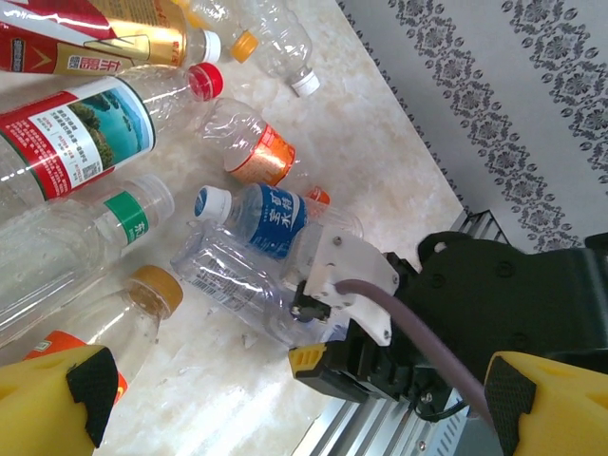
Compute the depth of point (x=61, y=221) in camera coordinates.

I'd say 227 millimeters.

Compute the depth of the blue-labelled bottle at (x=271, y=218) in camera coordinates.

I'd say 310 millimeters.

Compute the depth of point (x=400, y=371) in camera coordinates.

I'd say 254 millimeters.

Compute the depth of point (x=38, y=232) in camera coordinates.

I'd say 218 millimeters.

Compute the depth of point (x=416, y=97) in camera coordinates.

I'd say 672 millimeters.

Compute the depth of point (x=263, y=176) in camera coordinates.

I'd say 349 millimeters.

